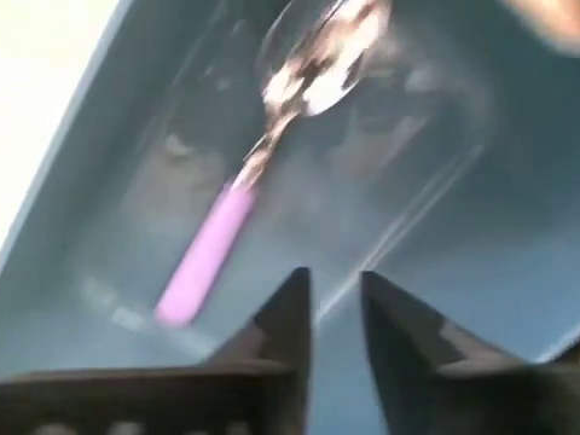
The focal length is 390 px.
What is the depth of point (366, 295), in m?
0.091
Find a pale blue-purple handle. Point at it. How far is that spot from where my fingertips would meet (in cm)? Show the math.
Where the fingertips would meet: pixel (345, 284), depth ≈ 10.9 cm
Pale blue-purple handle: pixel (195, 277), depth ≈ 18.0 cm
Ahead = object depth - fingertip depth = 18.0 - 10.9 = 7.1 cm
Right of the fingertips ≈ -6.2 cm
Down from the fingertips ≈ 0.9 cm
Total distance = sqrt(ahead^2 + right^2 + down^2) = sqrt(7.1^2 + (-6.2)^2 + 0.9^2) = 9.5 cm
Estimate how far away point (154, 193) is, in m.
0.161
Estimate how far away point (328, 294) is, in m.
0.192
